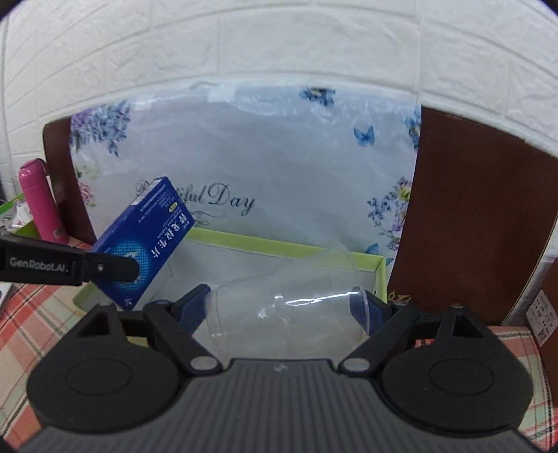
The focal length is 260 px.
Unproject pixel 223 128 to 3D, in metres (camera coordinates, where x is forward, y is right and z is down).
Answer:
(0.241, -0.055, -0.097)

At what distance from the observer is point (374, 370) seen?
0.054 m

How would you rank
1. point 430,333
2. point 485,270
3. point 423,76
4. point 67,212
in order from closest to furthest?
point 430,333 → point 423,76 → point 485,270 → point 67,212

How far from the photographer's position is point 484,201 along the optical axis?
198 millimetres

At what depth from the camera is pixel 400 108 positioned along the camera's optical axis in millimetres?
190

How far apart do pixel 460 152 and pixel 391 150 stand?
0.227 ft

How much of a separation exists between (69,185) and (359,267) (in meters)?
0.503

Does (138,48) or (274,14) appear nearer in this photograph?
(274,14)

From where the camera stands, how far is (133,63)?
249mm

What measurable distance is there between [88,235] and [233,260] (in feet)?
1.107

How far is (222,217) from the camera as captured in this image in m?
0.291

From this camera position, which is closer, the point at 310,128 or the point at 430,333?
the point at 430,333

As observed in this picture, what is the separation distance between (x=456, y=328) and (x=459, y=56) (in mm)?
243

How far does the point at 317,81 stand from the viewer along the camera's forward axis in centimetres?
21.6

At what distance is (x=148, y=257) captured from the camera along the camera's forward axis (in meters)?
0.192

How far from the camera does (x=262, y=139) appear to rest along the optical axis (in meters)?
0.237

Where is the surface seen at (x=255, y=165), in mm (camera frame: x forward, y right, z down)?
(251, -24, -59)

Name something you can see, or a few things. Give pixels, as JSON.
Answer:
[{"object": "clear plastic cup", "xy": [286, 296]}]
